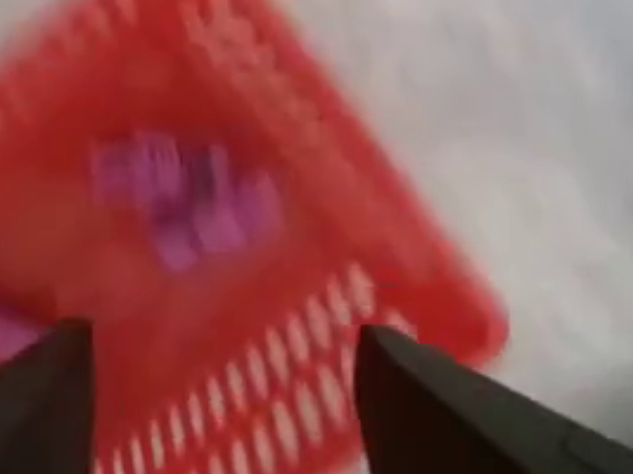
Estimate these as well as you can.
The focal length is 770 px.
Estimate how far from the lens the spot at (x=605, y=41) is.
0.213 m.

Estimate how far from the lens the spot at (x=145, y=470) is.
0.196 m.

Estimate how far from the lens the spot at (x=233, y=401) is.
0.196 m.

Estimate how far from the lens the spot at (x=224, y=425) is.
0.193 m.

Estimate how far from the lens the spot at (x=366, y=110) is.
0.203 m.

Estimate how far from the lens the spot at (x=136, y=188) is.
0.180 m.

